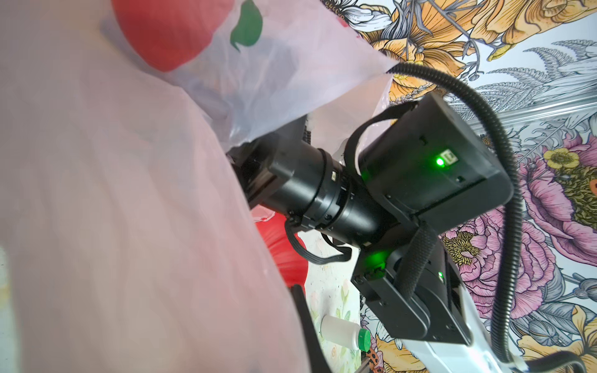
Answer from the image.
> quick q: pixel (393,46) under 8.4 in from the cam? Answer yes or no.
No
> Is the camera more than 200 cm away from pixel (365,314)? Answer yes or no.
No
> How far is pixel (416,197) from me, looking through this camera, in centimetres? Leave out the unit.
13.0
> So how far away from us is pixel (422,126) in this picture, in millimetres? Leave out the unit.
113
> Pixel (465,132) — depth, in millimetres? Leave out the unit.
108
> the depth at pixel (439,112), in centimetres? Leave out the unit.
10.7
